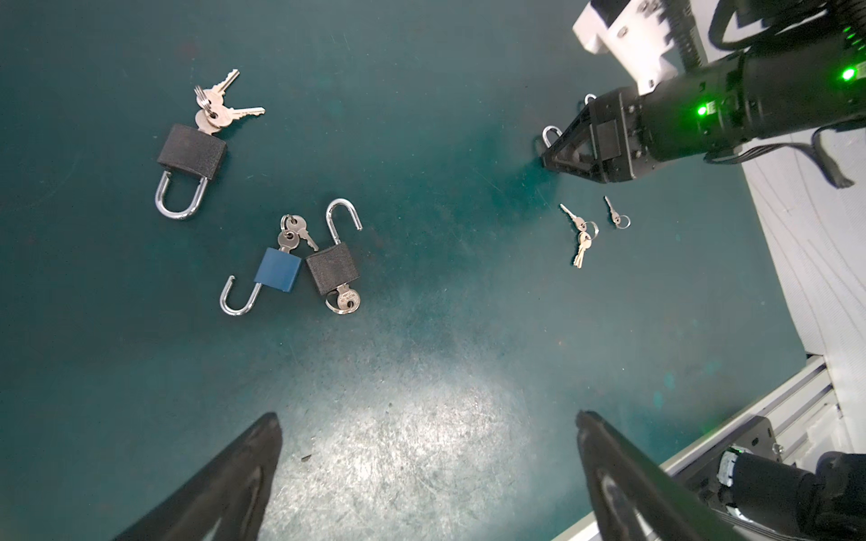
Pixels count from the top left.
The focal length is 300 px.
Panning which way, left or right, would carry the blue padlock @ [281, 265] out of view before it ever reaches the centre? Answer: right
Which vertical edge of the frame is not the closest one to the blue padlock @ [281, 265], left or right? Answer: right
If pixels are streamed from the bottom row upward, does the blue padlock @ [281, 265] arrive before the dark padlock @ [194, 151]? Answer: yes
